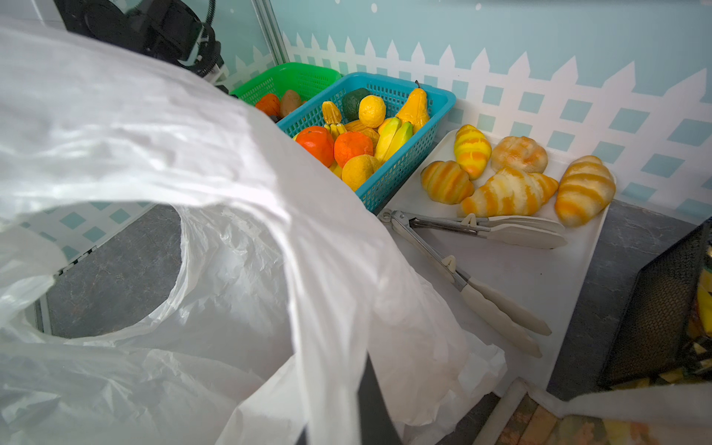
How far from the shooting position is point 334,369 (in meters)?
0.066

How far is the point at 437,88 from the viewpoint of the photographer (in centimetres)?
45.3

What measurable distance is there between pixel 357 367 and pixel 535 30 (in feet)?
1.563

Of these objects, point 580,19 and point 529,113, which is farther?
point 529,113

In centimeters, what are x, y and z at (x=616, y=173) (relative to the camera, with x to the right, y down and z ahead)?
(41.9, -5.8, 39.0)

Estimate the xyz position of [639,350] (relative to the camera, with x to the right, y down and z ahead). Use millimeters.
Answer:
(267, 119, 230)

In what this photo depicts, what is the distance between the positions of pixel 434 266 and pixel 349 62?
0.502 metres

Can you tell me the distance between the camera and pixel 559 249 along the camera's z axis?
1.114ft

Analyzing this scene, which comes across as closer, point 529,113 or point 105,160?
point 105,160

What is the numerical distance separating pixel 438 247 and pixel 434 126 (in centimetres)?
20.0

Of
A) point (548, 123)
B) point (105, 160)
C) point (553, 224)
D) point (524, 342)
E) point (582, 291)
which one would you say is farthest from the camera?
point (548, 123)

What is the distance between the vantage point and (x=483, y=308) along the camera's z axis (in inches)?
11.48

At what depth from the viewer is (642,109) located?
0.330 metres

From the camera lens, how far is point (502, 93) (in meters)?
0.428

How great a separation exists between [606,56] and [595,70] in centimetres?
1.7

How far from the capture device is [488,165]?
444 mm

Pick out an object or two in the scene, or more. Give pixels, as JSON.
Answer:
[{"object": "bag", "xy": [335, 308]}]

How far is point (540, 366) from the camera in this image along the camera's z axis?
26.4 cm
